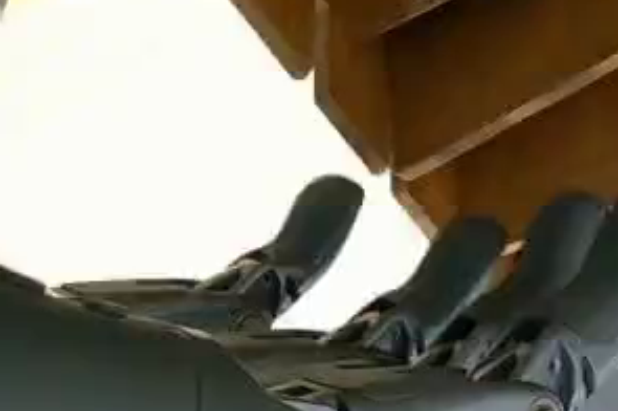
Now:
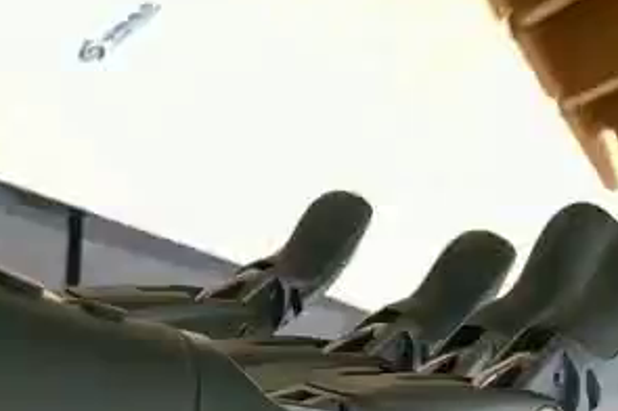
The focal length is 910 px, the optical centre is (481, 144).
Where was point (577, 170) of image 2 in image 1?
hidden
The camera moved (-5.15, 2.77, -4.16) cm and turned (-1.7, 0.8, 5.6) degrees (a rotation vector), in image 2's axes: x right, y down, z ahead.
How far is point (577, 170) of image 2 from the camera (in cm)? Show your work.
Match in image 1: hidden, so can't triangulate
Depth by eye ≈ 49.9 cm
